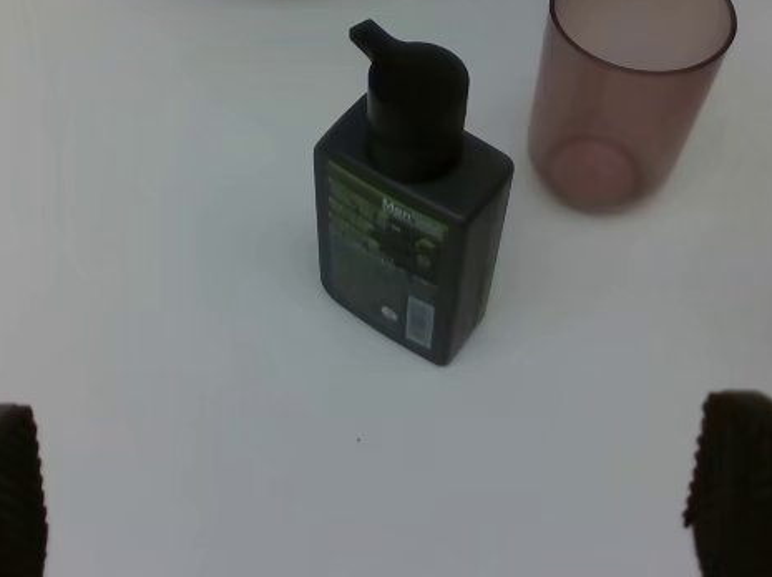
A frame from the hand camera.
Prompt: If the mauve cup and the bottle at (412, 191) traded places, would the bottle at (412, 191) then be on the right or left of the mauve cup in the photo?
A) left B) right
Response: B) right

Prompt: From the camera's view, can you rule out the bottle at (412, 191) being to the left of the mauve cup?
A) yes B) no
Response: B) no

Prompt: Rejecting the object shown higher in the frame, which of the mauve cup or the bottle at (412, 191) would be chosen?
A) the mauve cup B) the bottle
Response: B) the bottle

Prompt: If a scanner read this picture from top to bottom, which of the bottle at (412, 191) or the mauve cup would get scanned last?
A) the mauve cup B) the bottle
Response: B) the bottle

